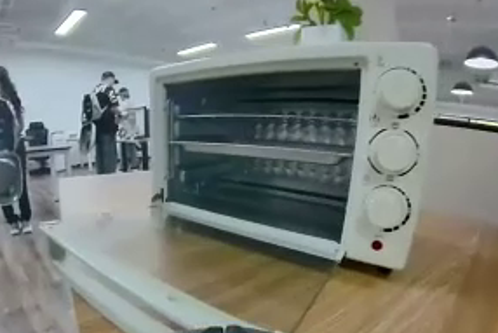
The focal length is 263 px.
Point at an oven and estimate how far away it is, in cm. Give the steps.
Location: (296, 154)
Edge pixels: (276, 246), (299, 42)
Apparent size = √((299 - 276)² + (246 - 42)²) = 205 px
Actual size ≈ 26.1 cm
Distance from the camera = focal length · actual size / apparent size = 263 · 26.1 / 205 = 33.5 cm
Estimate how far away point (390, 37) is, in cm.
378.5
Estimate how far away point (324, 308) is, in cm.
24.5
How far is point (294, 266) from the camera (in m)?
0.329
